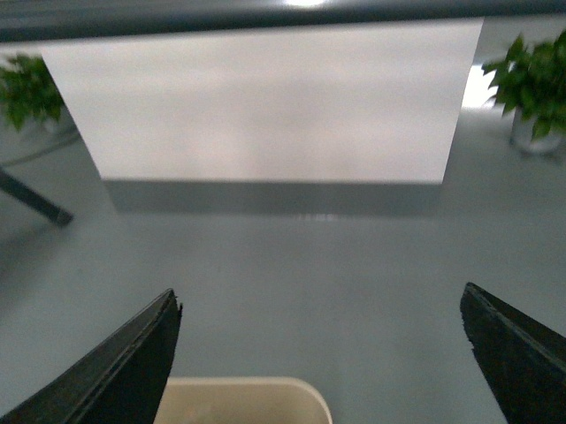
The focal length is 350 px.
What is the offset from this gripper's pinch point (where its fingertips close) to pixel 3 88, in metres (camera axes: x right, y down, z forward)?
(-1.046, -0.496, 1.193)

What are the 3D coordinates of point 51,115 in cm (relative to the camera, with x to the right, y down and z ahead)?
(-88.1, -38.5, 132.6)

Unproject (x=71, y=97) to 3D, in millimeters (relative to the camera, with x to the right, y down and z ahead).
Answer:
(-462, -259, 760)

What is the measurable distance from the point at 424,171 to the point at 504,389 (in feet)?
2.566

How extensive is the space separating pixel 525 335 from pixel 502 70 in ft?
3.925

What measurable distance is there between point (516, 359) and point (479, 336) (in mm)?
12

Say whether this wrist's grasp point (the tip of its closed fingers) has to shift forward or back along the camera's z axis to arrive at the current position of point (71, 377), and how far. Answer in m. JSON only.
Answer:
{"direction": "back", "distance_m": 0.035}

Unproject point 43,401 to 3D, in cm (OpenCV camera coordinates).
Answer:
(-4.2, 3.2, 6.1)

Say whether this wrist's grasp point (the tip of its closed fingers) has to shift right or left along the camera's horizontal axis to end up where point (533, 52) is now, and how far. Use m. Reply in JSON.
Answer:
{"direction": "right", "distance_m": 0.703}

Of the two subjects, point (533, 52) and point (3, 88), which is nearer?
point (533, 52)

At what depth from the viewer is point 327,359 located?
2.130ft

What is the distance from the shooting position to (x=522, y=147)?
42.58 inches

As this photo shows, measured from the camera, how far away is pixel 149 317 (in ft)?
0.277

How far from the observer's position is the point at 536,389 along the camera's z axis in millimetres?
73

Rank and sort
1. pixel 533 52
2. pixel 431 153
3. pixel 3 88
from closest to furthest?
pixel 431 153 → pixel 533 52 → pixel 3 88

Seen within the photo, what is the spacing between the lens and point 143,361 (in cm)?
7.7

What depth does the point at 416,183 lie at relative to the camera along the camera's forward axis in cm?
82.8

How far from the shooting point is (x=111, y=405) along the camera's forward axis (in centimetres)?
6.7

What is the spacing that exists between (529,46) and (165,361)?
1.331 meters

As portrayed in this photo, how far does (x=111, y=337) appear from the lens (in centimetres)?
7.5

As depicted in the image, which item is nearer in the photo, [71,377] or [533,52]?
[71,377]

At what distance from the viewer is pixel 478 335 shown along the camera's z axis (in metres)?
0.092

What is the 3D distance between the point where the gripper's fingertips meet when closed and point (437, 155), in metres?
0.766

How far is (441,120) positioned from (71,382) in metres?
0.778

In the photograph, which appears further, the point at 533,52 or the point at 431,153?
the point at 533,52

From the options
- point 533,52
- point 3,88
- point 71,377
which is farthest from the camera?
point 3,88
